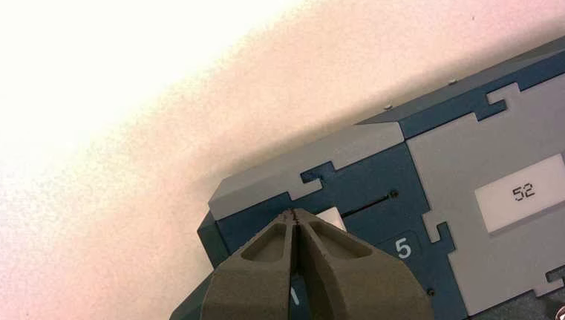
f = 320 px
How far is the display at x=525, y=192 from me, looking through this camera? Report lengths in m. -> 0.165 m
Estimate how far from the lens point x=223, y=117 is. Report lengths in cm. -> 23.4 cm
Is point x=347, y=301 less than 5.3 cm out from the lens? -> nope
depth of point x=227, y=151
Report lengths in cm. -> 23.6 cm
